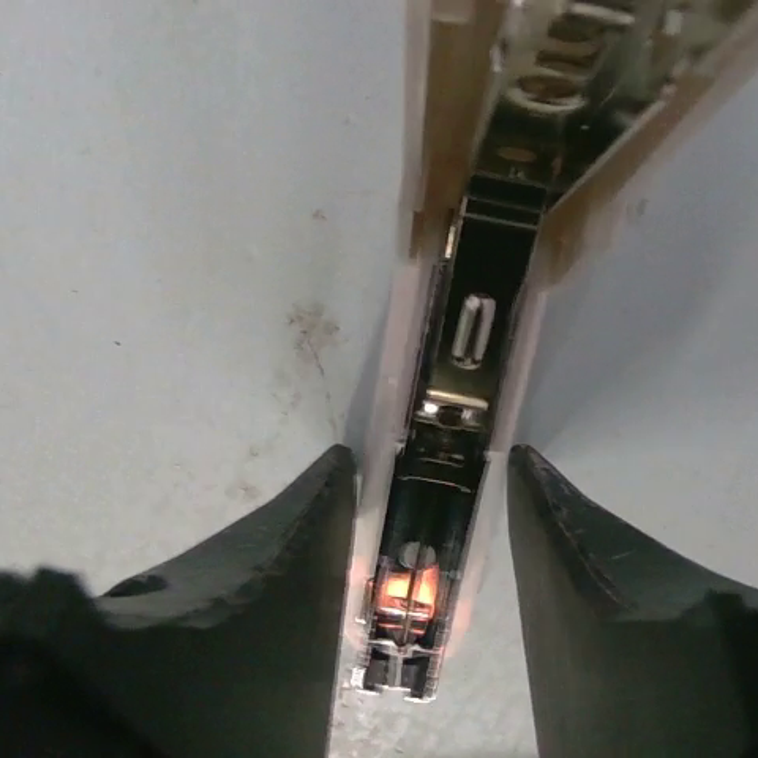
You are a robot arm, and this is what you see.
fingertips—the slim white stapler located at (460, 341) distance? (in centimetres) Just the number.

3.8

